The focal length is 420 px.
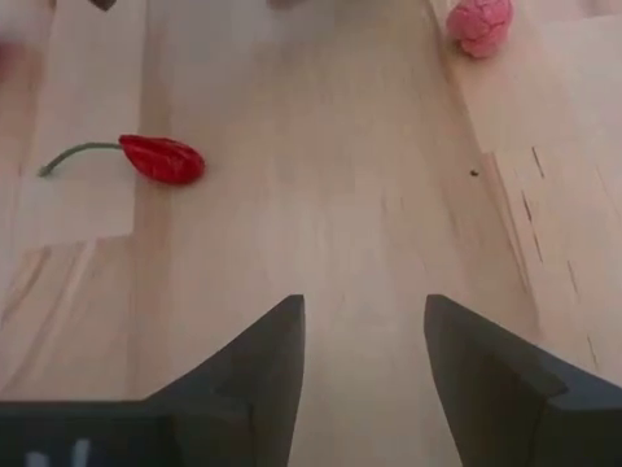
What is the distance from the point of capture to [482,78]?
0.178 m

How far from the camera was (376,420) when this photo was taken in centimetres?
12.9

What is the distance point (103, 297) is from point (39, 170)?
0.066 meters

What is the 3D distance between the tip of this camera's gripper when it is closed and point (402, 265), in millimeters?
44

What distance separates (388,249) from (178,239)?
7.8 centimetres

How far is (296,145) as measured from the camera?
172 mm

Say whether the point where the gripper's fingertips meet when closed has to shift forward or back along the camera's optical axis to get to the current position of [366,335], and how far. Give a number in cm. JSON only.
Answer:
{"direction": "forward", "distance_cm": 3.1}

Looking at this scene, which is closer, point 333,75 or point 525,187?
point 525,187

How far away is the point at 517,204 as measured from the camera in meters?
0.154

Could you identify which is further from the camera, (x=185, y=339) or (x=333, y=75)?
(x=333, y=75)

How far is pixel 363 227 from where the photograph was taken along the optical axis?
0.155m

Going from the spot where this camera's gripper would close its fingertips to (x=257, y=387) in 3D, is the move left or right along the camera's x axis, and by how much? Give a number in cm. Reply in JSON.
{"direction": "left", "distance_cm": 2.4}

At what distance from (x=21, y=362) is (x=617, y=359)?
0.198 m

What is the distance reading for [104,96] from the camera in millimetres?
191

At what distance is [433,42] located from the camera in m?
0.189

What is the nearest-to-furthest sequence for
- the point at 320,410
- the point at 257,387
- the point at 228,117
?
1. the point at 257,387
2. the point at 320,410
3. the point at 228,117

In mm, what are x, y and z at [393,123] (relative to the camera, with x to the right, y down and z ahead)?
(34, -45, 173)

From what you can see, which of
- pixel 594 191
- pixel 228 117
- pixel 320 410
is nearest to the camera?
pixel 320 410

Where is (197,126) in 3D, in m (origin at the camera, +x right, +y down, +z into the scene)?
(-0.048, -0.045, 0.180)

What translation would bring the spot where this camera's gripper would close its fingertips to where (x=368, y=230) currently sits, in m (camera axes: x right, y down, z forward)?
(0.006, -0.020, 0.046)

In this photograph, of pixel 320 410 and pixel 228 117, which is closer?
pixel 320 410

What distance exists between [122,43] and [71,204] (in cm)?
8.6

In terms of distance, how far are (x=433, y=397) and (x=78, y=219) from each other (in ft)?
0.477

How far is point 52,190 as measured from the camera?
173 mm

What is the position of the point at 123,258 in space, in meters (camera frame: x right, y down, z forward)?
(-0.069, 0.009, 0.159)

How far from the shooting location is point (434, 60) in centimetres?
18.4

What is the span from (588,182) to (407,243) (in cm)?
7.5
